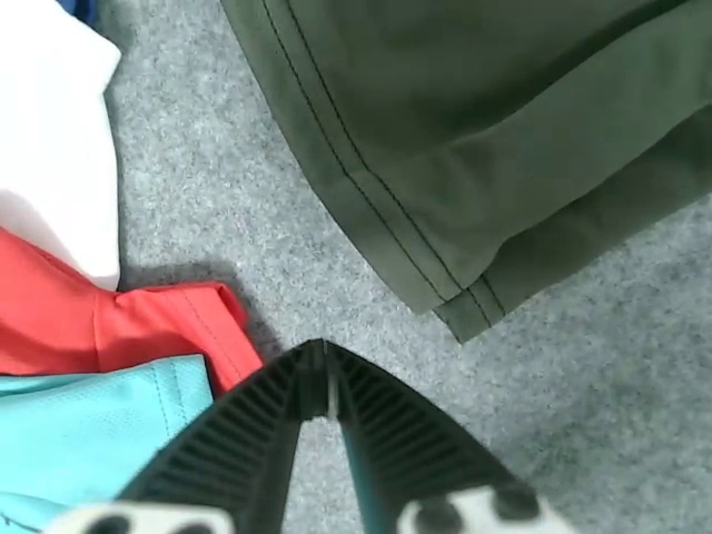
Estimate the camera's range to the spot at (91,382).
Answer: I'd estimate 17.1 centimetres.
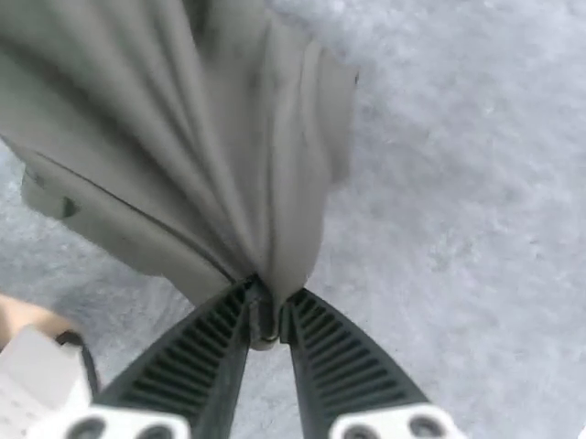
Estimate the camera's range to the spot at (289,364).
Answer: I'd estimate 29.2 centimetres.
